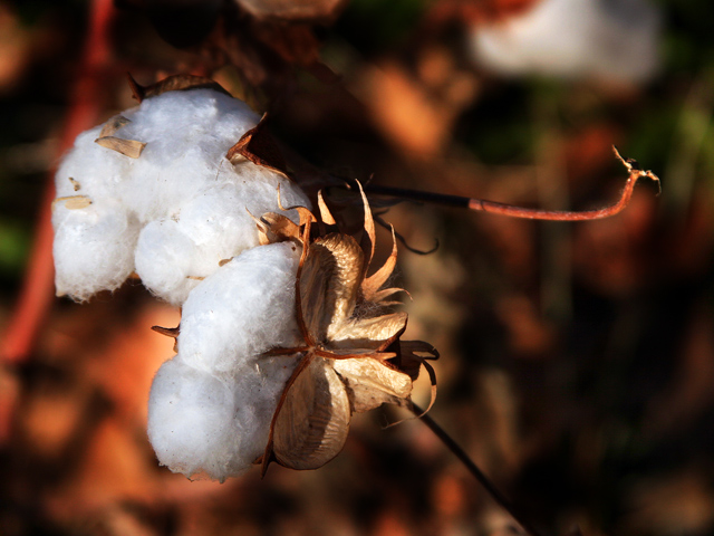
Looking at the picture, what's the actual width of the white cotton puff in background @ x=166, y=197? The white cotton puff in background @ x=166, y=197: about 70 mm.
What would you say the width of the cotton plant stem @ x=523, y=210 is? My estimate is 3 mm.
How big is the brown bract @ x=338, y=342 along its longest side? Best guess, 76 mm.
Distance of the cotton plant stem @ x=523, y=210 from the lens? It's roughly 257 mm from the lens.
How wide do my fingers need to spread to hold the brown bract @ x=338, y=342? Roughly 47 mm.
